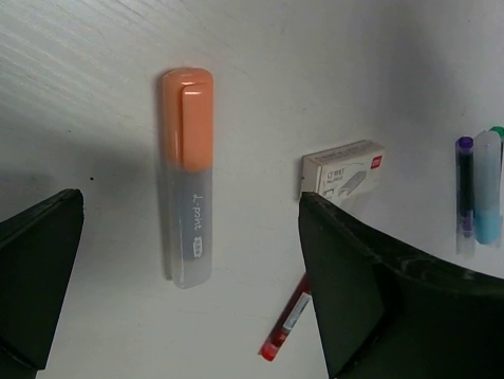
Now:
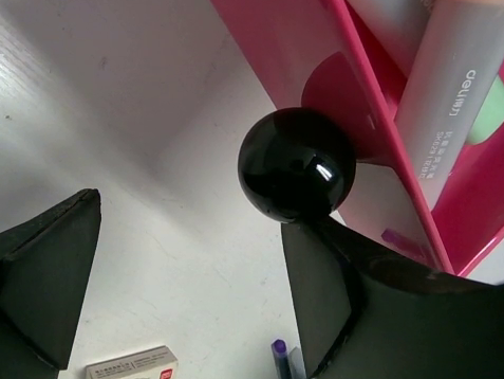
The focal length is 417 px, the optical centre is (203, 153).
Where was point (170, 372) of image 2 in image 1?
[380, 159]
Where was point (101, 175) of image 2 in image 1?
out of view
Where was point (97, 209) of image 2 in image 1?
on the gripper
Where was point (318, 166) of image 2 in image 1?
out of view
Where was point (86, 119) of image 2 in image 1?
out of view
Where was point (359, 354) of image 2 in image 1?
on the gripper
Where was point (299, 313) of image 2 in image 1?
on the gripper
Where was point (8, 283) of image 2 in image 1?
on the gripper
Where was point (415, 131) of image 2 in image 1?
out of view
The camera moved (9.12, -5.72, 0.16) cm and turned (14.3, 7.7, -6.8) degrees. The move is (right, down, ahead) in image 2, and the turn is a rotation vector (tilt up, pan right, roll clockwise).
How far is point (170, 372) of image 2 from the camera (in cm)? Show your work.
Same point in image 1: (380, 159)
Lens distortion: small
Without the rotation = (380, 159) rotated by (-14.3, -7.7, 6.8) degrees = (315, 281)
Disparity in x = 315 - 170 = 145 px
Pixels from centre = 315 - 203 = 112 px
Depth = (focal length * move right - pixels from centre * move ahead) / disparity = (417 * 9.12 - 112 * 0.16) / 145 = (3803.04 - 17.92) / 145 = 3785.12 / 145 = 26.1 cm
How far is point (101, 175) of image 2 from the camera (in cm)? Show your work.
Same point in image 1: out of view, so can't triangulate
Depth ≈ 22.3 cm
